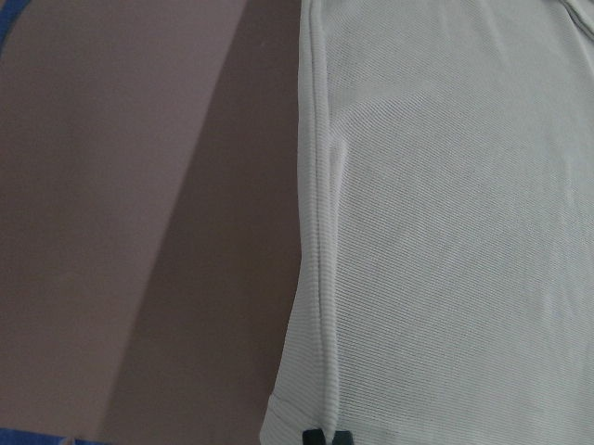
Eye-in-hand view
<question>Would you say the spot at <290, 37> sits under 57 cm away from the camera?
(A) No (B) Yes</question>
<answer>(B)</answer>
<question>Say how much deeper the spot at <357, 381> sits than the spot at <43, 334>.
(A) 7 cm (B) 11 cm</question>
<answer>(A)</answer>
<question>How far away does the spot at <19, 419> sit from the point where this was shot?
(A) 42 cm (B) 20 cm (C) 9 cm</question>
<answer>(B)</answer>
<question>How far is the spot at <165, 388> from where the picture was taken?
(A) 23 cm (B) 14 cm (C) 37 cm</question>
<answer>(A)</answer>
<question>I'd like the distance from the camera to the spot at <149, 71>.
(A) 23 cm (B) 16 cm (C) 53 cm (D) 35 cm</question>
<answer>(A)</answer>
